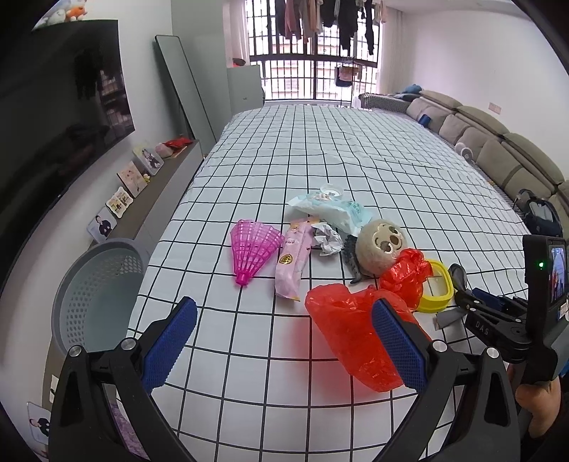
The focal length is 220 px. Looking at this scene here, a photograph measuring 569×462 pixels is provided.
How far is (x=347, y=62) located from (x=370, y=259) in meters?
3.555

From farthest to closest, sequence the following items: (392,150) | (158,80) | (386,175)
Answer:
(158,80), (392,150), (386,175)

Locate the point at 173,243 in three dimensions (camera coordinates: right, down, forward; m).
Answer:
(-0.160, 0.009, 0.286)

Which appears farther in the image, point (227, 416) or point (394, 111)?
point (394, 111)

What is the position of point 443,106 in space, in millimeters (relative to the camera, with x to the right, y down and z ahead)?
(1880, -1549, 1690)

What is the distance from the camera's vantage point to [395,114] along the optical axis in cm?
217.6

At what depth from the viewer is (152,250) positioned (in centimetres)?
98.2

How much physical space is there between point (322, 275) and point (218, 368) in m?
0.152

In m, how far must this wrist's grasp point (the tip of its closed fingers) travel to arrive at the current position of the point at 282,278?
0.088

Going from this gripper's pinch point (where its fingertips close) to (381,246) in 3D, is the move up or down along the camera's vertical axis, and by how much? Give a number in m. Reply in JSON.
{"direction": "up", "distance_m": 0.025}

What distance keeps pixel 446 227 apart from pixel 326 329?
1.013 ft

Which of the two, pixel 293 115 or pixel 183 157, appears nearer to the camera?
pixel 293 115

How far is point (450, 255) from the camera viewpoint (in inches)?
10.13

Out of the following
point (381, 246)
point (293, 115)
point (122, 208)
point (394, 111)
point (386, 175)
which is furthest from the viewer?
point (394, 111)

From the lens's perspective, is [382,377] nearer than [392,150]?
Yes

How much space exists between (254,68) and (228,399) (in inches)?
93.05

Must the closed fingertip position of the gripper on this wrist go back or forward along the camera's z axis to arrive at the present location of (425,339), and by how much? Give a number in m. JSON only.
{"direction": "back", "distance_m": 0.063}

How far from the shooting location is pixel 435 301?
193mm

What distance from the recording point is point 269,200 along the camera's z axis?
1.158 feet

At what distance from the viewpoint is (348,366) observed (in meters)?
0.125

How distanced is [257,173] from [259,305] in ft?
0.919

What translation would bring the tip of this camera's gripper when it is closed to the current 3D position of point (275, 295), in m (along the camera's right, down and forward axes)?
(-0.009, 0.028, 0.102)

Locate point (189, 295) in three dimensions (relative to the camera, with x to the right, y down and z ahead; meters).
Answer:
(-0.110, 0.068, 0.230)

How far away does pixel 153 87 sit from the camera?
1.202 meters

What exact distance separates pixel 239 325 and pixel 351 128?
2.276 feet

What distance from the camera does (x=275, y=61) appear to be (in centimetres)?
285.8

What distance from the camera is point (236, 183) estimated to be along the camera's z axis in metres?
0.395
